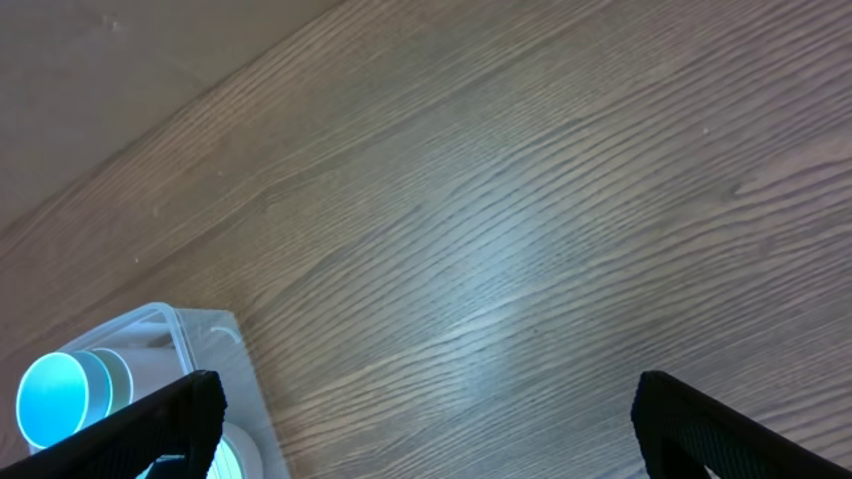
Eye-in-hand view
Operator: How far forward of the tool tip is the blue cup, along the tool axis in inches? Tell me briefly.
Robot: 7.8 inches more.
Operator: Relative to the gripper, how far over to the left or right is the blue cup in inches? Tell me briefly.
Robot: 12.0 inches to the left.
